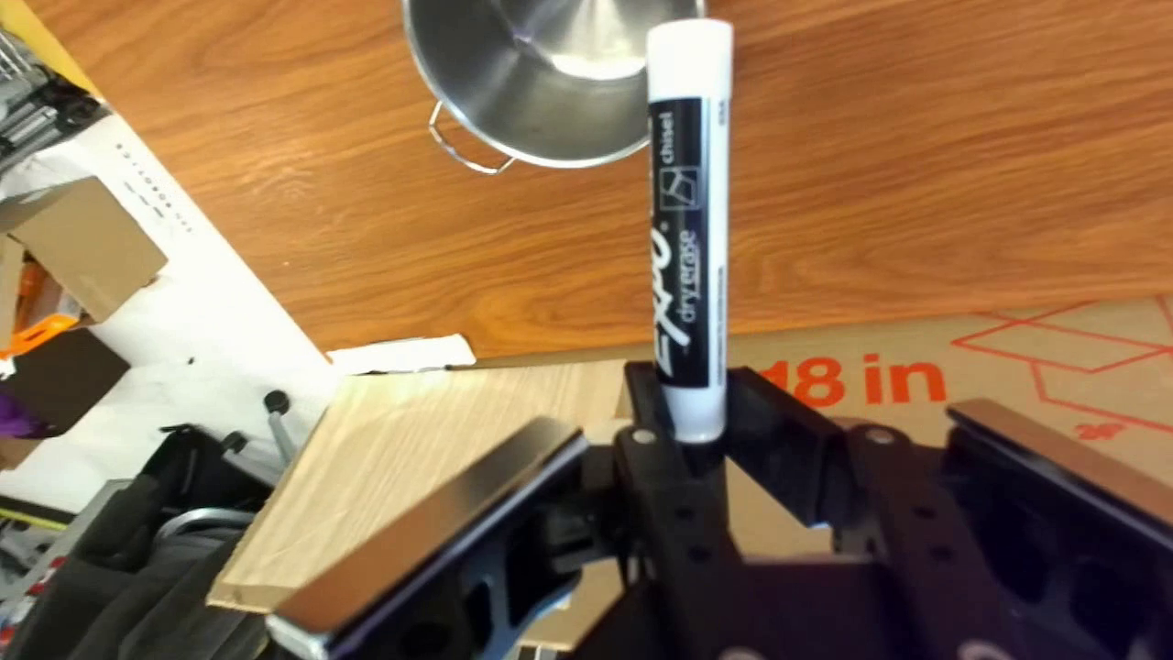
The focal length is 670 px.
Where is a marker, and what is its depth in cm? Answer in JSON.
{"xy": [692, 229], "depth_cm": 13.9}
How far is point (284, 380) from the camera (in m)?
1.987
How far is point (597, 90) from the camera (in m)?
0.276
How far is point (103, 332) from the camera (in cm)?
205.9
